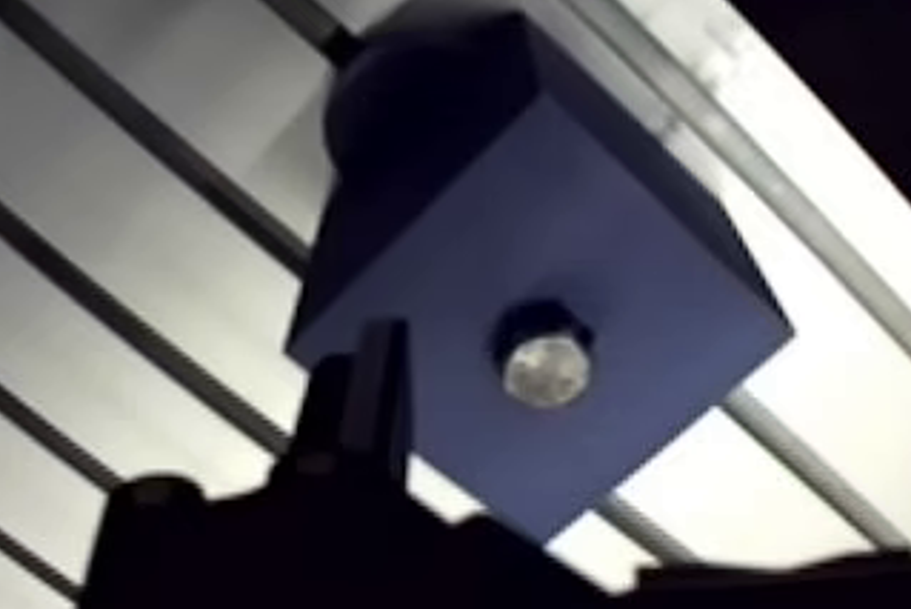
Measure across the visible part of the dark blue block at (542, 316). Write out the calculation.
Real size ≈ 11.1 cm
Endpoints: (331, 104), (666, 440)
Size in pixels = √((666 − 331)² + (440 − 104)²) = 474 px
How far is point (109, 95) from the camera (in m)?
0.274
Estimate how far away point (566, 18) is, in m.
0.263
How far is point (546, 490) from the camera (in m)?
0.230
